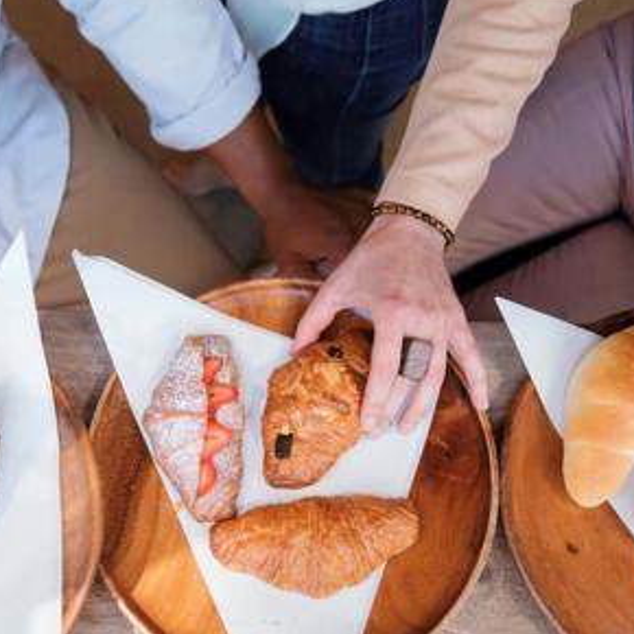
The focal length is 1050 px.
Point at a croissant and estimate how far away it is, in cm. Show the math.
Position in the image: (315, 541)
Opposite edges: (210, 549), (418, 530)
Size in pixels = sqrt((418 - 210)**2 + (549 - 530)**2) = 209 px
True size ~ 13.7 cm
Distance from the camera = focal length * true size / size in pixels = 1050 * 13.7 / 209 = 68.8 cm
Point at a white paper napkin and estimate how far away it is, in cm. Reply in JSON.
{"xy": [245, 604], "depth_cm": 68.9}
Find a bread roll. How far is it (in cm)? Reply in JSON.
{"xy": [617, 407], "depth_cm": 70.1}
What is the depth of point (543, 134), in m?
0.977
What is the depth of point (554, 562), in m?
0.701
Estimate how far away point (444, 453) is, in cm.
73.1
